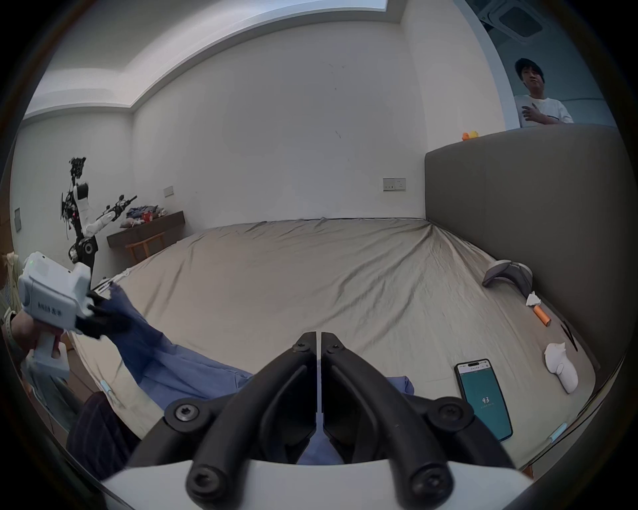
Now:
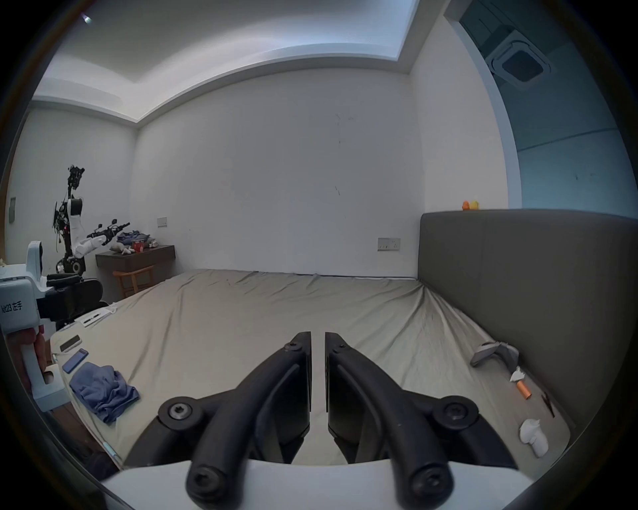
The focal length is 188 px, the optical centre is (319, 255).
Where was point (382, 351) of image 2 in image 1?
[390, 269]
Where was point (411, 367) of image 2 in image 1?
[420, 283]
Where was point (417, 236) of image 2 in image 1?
[422, 176]
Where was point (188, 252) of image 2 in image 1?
[197, 215]
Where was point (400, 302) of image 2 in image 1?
[408, 234]
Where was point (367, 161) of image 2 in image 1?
[365, 105]
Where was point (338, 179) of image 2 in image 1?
[338, 123]
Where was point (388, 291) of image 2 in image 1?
[395, 227]
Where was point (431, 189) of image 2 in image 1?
[432, 129]
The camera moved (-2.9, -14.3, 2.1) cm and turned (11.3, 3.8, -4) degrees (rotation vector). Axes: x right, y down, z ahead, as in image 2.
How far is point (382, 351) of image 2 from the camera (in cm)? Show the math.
In image 1: (390, 269)
Lens distortion: too large to triangulate
Estimated depth ≈ 55.1 cm
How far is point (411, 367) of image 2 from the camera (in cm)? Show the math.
In image 1: (420, 283)
Lens distortion: too large to triangulate
Estimated depth ≈ 45.5 cm
